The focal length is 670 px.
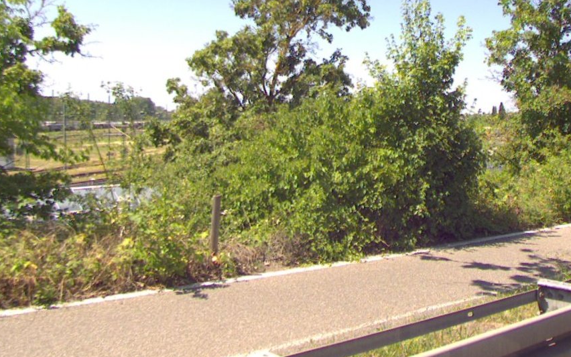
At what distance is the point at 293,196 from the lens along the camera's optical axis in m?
7.98

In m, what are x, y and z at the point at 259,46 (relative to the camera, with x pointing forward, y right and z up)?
(14.97, -0.57, 2.86)

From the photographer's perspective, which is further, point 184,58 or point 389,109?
point 184,58

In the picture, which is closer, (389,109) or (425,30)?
(389,109)

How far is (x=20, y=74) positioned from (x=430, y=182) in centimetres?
550

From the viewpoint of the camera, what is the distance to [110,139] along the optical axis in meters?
7.55

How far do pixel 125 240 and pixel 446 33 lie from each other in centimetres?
516

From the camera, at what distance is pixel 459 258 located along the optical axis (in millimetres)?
7680

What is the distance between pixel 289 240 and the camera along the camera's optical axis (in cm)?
733

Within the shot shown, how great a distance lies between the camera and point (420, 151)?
829 centimetres

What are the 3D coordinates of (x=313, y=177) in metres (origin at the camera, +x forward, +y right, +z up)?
(8.00, 0.34, 0.02)

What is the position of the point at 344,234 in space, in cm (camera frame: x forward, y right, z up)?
(788, 71, -64)

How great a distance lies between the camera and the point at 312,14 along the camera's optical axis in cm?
1603

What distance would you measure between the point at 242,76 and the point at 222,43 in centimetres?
246

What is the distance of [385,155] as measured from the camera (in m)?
8.37

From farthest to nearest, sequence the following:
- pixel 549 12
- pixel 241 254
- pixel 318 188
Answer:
pixel 549 12
pixel 318 188
pixel 241 254

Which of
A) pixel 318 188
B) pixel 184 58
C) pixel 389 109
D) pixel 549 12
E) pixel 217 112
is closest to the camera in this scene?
pixel 318 188

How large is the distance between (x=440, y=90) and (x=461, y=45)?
0.67 meters

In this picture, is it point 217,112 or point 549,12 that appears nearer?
point 549,12

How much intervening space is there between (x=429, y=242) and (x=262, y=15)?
9.99m

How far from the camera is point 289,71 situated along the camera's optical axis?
16.9 m

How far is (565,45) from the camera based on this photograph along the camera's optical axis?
17423 mm

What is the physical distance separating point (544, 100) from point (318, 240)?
11841 millimetres
